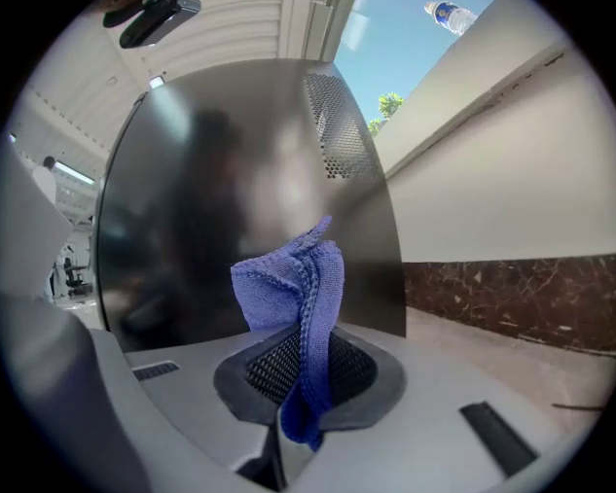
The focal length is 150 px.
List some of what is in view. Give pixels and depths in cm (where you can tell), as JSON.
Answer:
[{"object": "wall", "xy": [503, 183]}, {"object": "cloth", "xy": [293, 284], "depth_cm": 9.2}]

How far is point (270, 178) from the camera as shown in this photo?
0.118 m

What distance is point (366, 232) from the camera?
129mm

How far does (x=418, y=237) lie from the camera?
9.96 inches

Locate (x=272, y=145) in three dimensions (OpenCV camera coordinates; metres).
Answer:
(-0.033, -0.095, 0.121)

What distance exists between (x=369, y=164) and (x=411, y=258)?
0.243 metres

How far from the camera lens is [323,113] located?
13.2 cm

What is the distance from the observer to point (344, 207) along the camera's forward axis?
128mm

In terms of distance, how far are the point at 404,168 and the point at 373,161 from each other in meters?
0.191

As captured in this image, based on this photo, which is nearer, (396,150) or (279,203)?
(279,203)

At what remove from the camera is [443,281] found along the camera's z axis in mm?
199

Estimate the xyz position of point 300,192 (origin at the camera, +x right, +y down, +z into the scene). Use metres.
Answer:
(-0.007, -0.047, 0.122)

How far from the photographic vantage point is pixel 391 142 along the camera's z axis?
236mm

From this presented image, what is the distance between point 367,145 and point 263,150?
112 millimetres

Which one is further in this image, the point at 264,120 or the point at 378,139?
the point at 378,139

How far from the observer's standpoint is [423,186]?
21.9 centimetres

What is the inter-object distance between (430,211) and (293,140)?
0.846 ft

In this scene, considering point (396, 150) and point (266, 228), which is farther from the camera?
point (396, 150)
